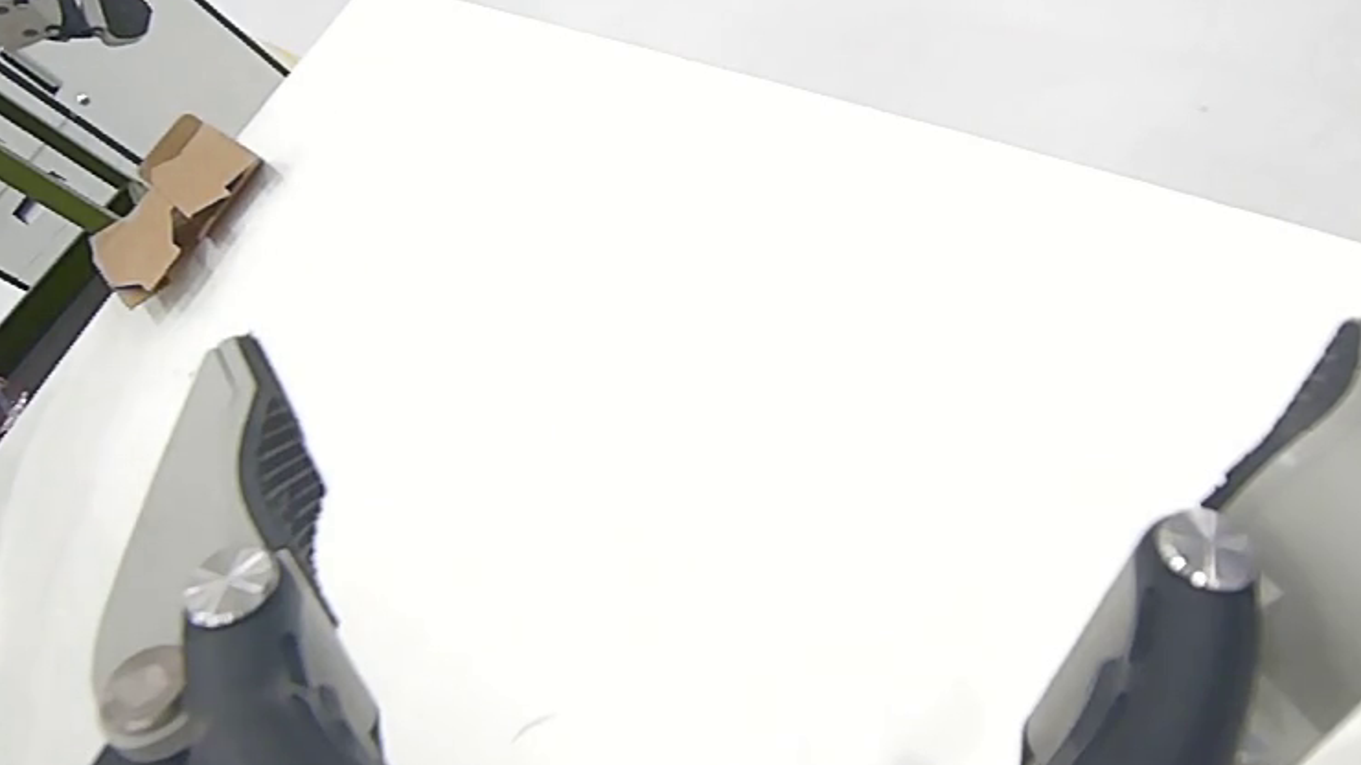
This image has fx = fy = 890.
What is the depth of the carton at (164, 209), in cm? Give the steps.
Physical size ~ 14.7 cm
Endpoints: (105, 280), (226, 135)
Size in the image = sqrt((226 - 105)**2 + (280 - 135)**2) = 189 px
Distance from the camera = focal length * physical size / size in the image = 890 * 14.7 / 189 = 69.2 cm
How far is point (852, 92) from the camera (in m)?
1.355
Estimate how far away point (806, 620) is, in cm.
30.7
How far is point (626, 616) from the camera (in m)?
0.343
